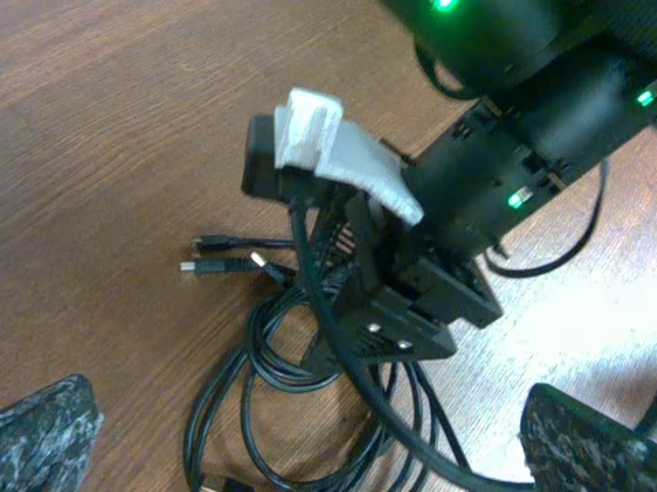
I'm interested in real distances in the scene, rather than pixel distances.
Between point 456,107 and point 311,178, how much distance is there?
1.079ft

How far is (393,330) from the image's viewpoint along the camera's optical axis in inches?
8.14

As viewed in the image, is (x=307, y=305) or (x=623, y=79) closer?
(x=623, y=79)

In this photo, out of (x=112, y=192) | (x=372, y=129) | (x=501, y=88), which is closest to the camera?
(x=501, y=88)

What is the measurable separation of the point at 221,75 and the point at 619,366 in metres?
0.43

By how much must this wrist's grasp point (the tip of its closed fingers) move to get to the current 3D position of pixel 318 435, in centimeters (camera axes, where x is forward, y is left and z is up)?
(20.1, 0.4, -9.3)

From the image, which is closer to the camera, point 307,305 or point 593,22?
point 593,22

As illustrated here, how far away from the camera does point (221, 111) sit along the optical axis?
0.39m

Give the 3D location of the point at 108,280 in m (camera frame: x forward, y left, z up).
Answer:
(0.304, 0.153, -0.024)

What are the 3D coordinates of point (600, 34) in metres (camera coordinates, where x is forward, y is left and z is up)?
(0.158, -0.096, 0.075)

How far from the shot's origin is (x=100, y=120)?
0.35m

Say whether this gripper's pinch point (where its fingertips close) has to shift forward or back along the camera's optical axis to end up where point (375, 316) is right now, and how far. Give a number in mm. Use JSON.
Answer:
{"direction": "forward", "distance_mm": 101}

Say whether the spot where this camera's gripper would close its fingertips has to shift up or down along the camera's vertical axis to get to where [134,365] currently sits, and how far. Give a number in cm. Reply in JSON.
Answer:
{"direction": "down", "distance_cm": 4.4}

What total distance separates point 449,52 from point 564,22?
0.04 meters

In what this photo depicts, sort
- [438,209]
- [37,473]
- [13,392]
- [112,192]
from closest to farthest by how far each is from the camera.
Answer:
1. [37,473]
2. [438,209]
3. [13,392]
4. [112,192]

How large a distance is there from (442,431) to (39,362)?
0.27 m

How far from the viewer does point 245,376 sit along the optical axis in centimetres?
29.9

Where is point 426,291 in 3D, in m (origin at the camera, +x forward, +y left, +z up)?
(0.193, -0.042, -0.020)

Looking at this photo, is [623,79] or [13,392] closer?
[623,79]

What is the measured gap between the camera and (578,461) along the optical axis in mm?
80

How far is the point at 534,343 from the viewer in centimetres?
36.6

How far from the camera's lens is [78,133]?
34.5 centimetres

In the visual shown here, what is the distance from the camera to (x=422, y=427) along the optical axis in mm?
314

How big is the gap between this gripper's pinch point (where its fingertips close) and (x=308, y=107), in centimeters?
11.4

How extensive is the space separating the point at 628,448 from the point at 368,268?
131mm

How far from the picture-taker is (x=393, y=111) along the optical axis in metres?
0.44

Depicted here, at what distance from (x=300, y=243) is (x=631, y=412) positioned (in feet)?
1.11
